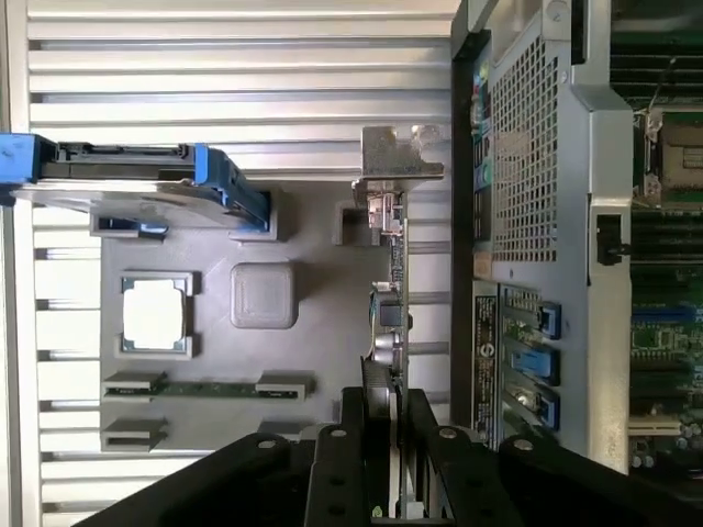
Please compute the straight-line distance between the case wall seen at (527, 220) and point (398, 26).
About 196 mm.
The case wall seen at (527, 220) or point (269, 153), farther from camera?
Point (269, 153).
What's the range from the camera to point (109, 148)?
About 171 mm.
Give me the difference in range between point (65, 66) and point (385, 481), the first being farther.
About 200 mm.
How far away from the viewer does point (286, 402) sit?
About 299 mm.
